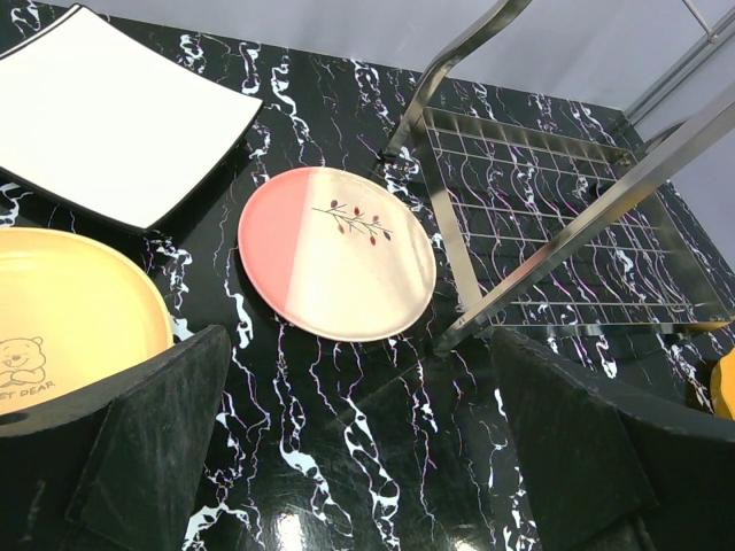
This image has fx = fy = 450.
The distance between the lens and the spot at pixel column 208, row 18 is 55.3 centimetres.
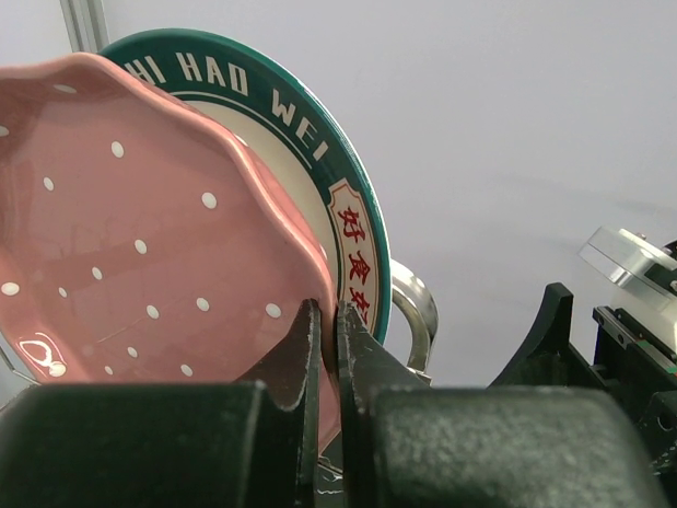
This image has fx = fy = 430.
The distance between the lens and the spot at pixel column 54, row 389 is 3.4 centimetres.
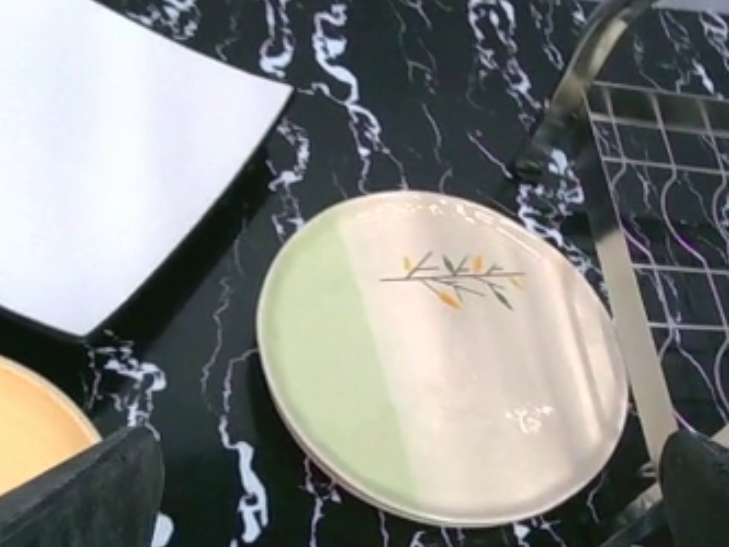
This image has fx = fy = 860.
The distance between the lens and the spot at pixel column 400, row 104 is 60.4 centimetres.
